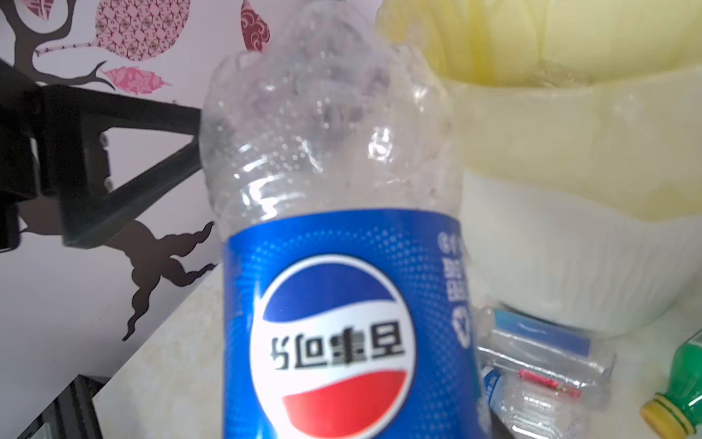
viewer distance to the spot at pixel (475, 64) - 0.36 m
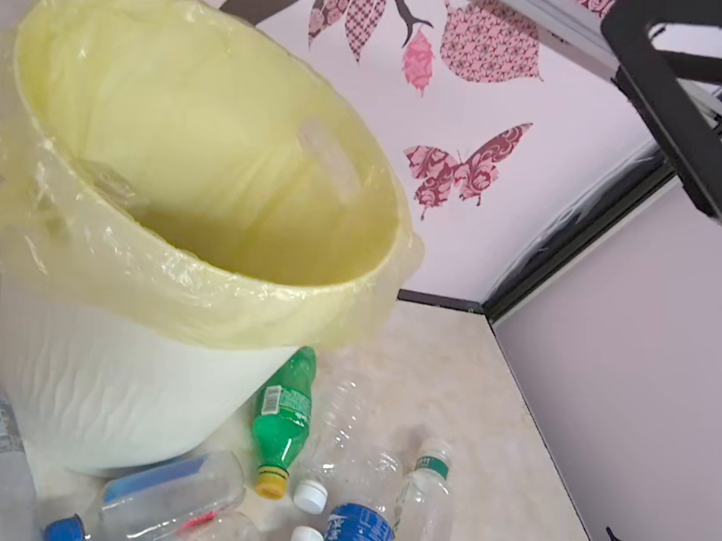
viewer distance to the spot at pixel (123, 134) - 0.44 m
